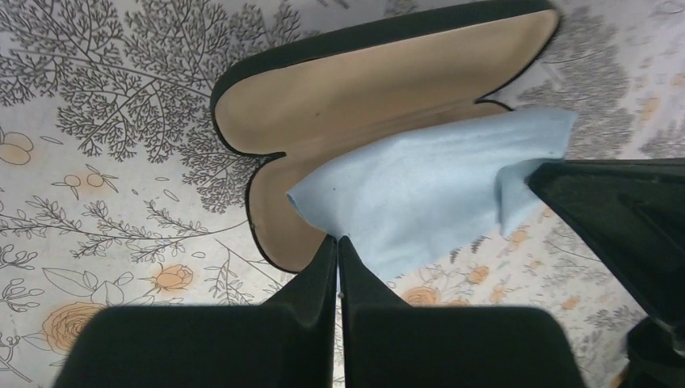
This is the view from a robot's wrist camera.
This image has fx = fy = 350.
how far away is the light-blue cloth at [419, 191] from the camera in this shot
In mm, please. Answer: About 157 mm
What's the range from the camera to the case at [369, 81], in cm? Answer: About 16.0 cm
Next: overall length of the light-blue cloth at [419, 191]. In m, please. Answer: About 0.114 m
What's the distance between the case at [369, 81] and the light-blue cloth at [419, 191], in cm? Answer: About 5.6 cm
